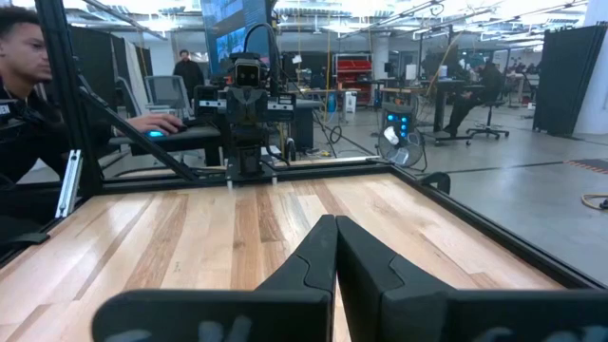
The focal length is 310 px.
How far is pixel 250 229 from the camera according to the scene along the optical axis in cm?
54.2

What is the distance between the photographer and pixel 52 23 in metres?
0.591

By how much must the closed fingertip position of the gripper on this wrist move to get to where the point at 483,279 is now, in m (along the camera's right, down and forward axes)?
(0.221, 0.120, 0.291)

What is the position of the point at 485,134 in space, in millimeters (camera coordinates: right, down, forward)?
(3060, -659, 5214)

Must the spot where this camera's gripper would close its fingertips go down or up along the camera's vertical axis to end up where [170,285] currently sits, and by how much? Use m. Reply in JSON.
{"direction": "down", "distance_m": 0.126}

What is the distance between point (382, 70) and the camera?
15.840 ft

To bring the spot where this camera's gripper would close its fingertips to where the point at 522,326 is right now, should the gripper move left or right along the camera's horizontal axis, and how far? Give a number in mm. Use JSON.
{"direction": "right", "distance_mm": 16}

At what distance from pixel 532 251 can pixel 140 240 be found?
597 millimetres

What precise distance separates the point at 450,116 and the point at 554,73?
167.2cm

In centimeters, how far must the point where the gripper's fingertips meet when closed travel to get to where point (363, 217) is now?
48.8

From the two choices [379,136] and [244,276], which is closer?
[244,276]

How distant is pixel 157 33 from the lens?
3925 millimetres

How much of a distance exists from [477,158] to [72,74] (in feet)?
14.554

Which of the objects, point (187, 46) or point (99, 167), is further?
point (187, 46)

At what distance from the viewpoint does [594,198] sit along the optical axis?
2.872m

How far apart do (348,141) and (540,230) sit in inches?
79.30

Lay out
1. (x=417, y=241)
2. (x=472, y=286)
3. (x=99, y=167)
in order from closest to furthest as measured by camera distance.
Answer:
(x=472, y=286) < (x=417, y=241) < (x=99, y=167)

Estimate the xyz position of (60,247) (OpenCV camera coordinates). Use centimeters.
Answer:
(-39.2, 11.8, 49.0)

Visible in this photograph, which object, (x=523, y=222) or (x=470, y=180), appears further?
(x=470, y=180)

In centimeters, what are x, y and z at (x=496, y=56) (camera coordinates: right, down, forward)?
(302.6, -185.0, 486.0)

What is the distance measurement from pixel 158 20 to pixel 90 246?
14.024 ft

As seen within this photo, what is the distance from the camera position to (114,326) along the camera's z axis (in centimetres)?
3.8

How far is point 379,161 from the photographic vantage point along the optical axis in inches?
34.56

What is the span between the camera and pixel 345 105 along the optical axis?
449.2cm

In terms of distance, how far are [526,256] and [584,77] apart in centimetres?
567.8

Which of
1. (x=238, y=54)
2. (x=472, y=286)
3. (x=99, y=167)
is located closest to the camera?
(x=472, y=286)

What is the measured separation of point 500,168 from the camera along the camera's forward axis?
3735mm
